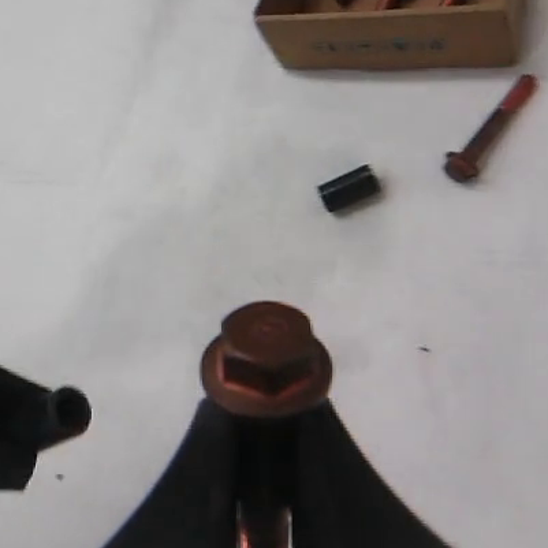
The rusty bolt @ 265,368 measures nineteen millimetres across.
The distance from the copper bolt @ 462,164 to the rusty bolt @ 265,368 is three hundred nine millimetres.
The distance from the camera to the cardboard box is four hundred eleven millimetres.
